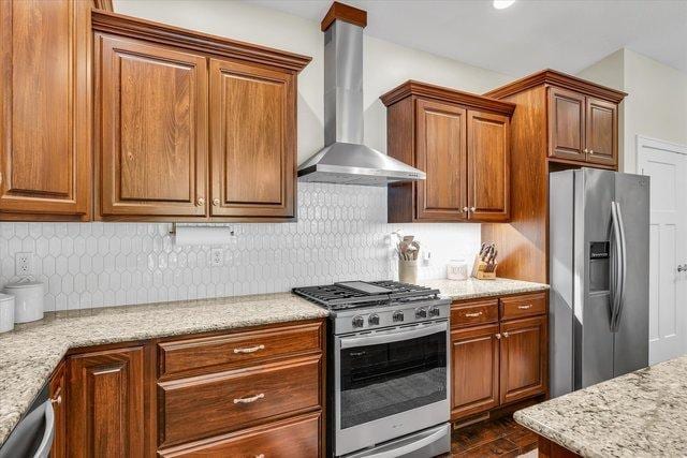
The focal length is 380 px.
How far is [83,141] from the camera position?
1.75 m

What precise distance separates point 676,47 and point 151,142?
15.9 feet

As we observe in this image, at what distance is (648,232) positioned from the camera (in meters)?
3.23

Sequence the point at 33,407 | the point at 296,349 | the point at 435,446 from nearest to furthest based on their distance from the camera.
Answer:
the point at 33,407, the point at 296,349, the point at 435,446

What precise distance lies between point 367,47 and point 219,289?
2.19 m

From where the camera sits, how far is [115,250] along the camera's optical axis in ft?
7.36

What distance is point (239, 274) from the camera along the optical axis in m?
2.58

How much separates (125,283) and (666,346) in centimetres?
502

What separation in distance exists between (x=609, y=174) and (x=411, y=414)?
7.68ft

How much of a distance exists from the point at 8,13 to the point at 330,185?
1927 mm

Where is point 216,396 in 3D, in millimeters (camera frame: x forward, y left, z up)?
(1837, 609, -802)

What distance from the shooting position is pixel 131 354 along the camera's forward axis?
1.69m

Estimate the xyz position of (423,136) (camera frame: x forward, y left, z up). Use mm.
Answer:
(2887, -602, 695)

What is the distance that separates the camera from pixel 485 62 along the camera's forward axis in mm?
3646

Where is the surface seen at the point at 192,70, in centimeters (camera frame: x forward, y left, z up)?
(211, 83, 87)

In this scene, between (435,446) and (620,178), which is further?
(620,178)

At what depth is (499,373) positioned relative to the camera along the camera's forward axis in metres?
2.78

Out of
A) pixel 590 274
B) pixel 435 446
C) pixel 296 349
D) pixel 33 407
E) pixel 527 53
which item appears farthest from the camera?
pixel 527 53

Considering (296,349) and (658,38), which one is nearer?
(296,349)

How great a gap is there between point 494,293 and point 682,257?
2.94m

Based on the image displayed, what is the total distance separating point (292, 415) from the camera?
203cm

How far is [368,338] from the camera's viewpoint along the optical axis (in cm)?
216

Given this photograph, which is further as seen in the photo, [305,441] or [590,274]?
[590,274]
